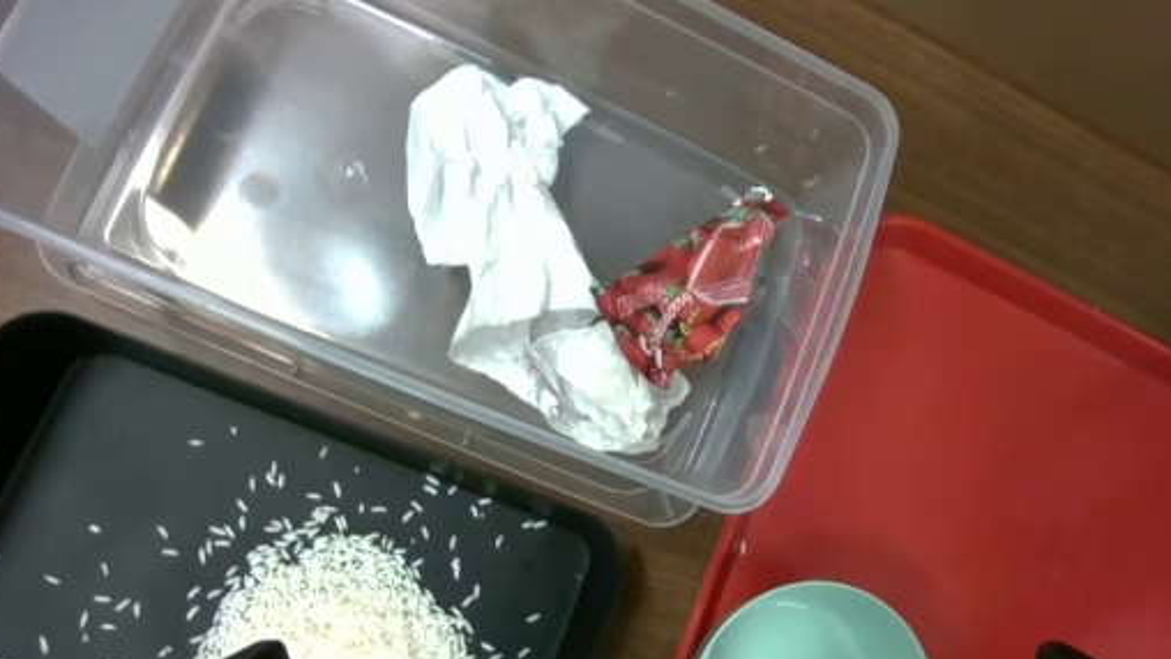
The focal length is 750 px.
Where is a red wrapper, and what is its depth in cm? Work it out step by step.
Location: (674, 303)
Edges: (677, 242), (734, 326)
Apparent size = sqrt((734 - 677)^2 + (326 - 242)^2) = 102 px
True size ≈ 5.0 cm
Distance from the camera = focal length * true size / apparent size = 750 * 5.0 / 102 = 36.8 cm
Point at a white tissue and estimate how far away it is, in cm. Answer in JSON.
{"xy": [489, 127], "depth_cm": 33.4}
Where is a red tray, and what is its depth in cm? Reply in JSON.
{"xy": [1026, 473], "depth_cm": 42.0}
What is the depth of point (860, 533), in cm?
39.5
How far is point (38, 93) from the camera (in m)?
0.276
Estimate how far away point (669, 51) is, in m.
0.326
